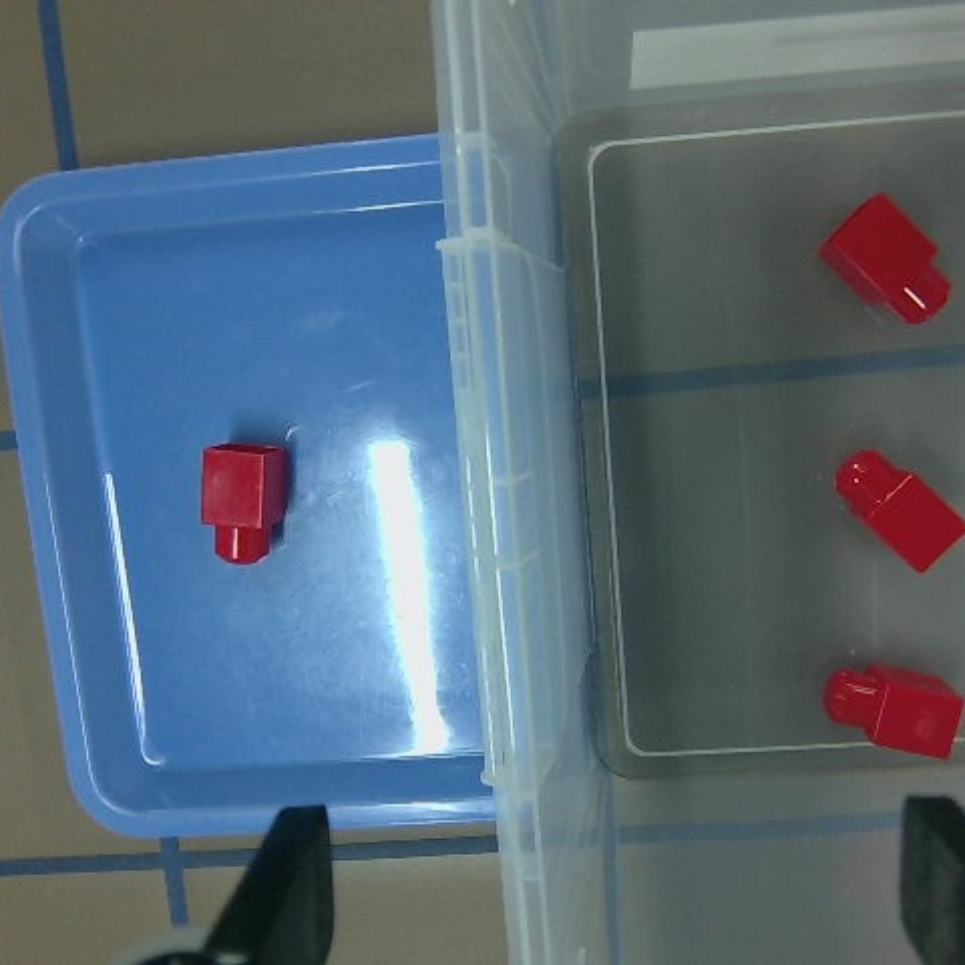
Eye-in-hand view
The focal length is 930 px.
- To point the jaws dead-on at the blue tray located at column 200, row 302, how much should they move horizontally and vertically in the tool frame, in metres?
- Shift 0.185 m left and 0.117 m up.
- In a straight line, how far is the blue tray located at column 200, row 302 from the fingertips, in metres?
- 0.393 m, roughly.
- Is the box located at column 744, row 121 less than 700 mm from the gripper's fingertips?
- Yep
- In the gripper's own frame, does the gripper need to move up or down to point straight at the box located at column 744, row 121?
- Go up.
